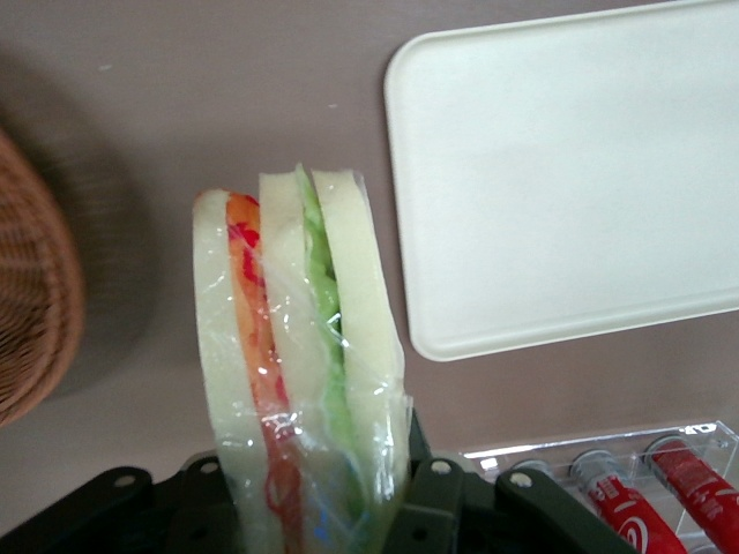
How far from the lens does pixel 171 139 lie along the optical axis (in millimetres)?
317

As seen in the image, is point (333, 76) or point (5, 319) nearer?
point (333, 76)

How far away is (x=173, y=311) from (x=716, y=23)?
46.9 cm

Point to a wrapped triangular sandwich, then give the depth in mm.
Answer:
(295,346), 117 mm

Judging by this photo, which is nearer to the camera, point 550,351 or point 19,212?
point 19,212

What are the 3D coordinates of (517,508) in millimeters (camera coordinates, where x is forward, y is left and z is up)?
(99, -32, -50)

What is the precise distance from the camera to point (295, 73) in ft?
1.015

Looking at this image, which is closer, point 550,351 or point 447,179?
point 447,179

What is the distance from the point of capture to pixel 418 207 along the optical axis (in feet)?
1.166

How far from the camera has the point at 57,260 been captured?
11.25 inches

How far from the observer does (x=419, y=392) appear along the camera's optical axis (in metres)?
0.438

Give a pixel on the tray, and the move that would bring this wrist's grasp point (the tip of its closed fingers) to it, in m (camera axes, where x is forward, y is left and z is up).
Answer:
(576, 173), offset (0.198, -0.177, 0.141)

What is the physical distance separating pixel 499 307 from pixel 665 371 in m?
0.212

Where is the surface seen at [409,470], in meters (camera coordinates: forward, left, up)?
(0.115, -0.009, -0.048)

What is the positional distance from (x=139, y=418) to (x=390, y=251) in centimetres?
28.0

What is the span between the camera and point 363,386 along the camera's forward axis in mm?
115

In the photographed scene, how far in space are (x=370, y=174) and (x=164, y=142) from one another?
0.150m

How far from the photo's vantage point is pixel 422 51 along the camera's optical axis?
1.016ft

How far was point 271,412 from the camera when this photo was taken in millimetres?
115
